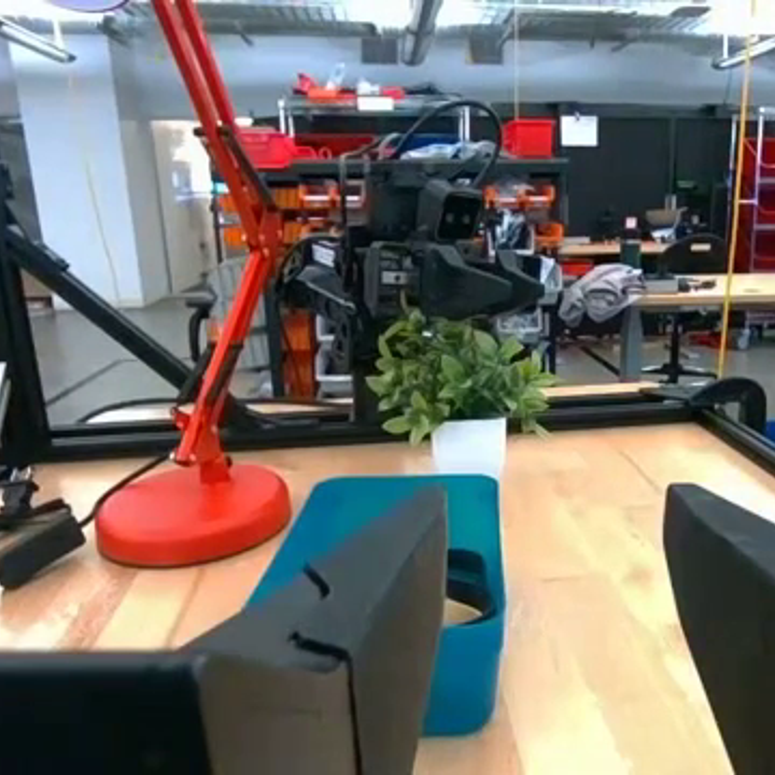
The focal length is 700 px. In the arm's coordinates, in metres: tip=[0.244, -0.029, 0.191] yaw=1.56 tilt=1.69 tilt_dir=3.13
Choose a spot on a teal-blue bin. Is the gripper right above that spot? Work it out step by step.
Teal-blue bin: pixel (349, 498)
Going straight down, the gripper lands: below the picture
Gap right in the picture: about -0.112 m
Gap up in the picture: about 0.362 m
Picture right, in the arm's axes = (cos(yaw), sin(yaw)) = (cos(1.56), sin(1.56)) = (0.011, 1.000)
Picture up, in the arm's axes = (-sin(yaw), cos(yaw)) = (-1.000, 0.011)
Move = gap right * picture right + gap up * picture up = -0.112 * (0.011, 1.000) + 0.362 * (-1.000, 0.011) = (-0.363, -0.108) m
New position = tip + move = (0.244, -0.029) + (-0.363, -0.108) = (-0.119, -0.137) m
Length of the move = sqrt((-0.363)^2 + (-0.108)^2) = 0.379 m
Lined up (within 0.02 m)? 0.379 >= 0.02, so no
